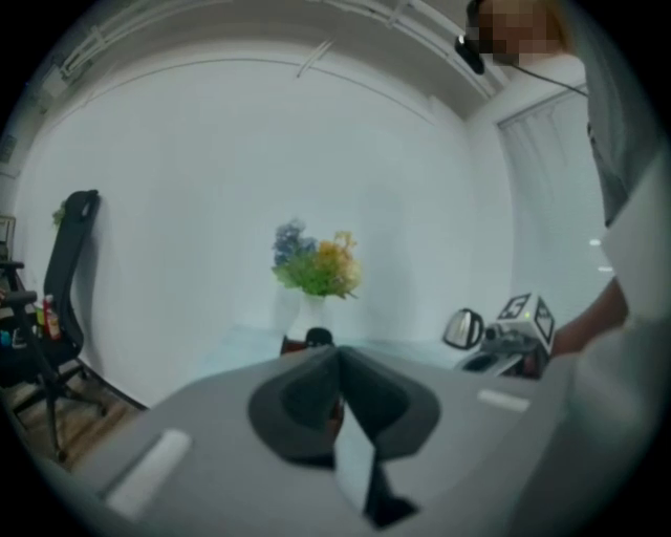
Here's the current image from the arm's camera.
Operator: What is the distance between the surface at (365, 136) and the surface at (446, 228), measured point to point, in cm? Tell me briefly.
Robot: The surface at (365, 136) and the surface at (446, 228) are 63.9 cm apart.
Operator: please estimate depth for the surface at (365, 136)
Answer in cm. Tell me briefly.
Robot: The surface at (365, 136) is at a depth of 63.3 cm.
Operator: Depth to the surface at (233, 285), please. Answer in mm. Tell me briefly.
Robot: The distance between the lens and the surface at (233, 285) is 506 mm.
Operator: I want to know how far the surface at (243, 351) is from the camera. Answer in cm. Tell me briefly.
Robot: The depth of the surface at (243, 351) is 35.7 cm.
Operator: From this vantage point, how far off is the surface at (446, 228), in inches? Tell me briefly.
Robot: The surface at (446, 228) sits 29.9 in from the camera.
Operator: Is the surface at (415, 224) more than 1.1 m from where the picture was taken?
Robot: No.
